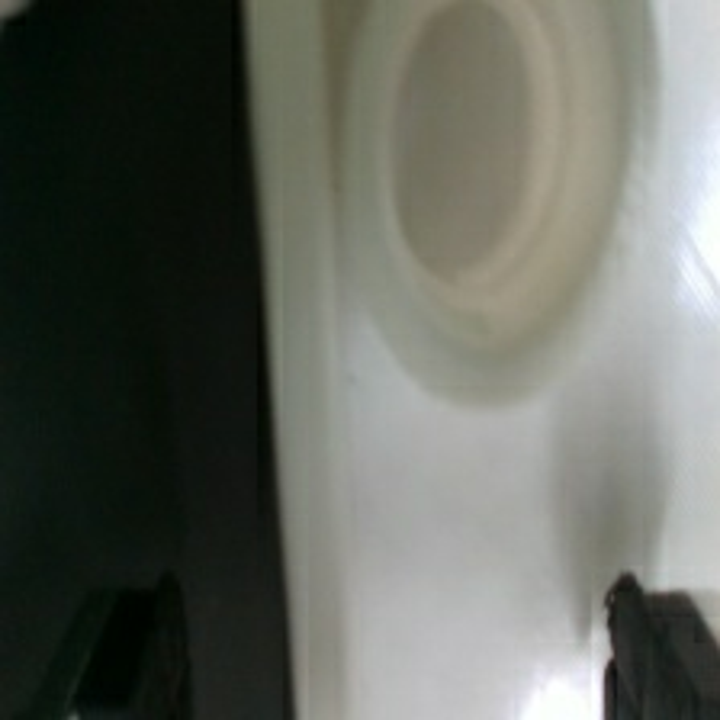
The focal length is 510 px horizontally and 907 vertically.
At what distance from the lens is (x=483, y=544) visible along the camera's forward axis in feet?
0.301

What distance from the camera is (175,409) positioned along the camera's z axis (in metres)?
0.091

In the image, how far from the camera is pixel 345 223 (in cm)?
8.6

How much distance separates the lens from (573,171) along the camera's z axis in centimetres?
8.4

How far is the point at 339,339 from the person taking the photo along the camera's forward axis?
8.8 centimetres

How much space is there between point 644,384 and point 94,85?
0.316 feet

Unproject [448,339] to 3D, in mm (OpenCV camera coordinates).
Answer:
(14, -1, 88)

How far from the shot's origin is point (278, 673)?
0.319 ft

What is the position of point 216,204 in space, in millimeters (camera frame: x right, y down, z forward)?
(-25, -14, 86)

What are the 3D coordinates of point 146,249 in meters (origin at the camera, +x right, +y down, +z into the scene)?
(-0.037, -0.010, 0.087)

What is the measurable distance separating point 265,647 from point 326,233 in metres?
0.046

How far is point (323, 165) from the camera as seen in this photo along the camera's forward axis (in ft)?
0.277

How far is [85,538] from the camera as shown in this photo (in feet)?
0.309

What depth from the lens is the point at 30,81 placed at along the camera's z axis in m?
0.083

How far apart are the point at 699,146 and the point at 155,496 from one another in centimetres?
9.9

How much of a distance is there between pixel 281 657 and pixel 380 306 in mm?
43

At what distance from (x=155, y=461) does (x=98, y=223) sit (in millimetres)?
25

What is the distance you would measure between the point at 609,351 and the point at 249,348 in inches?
2.45
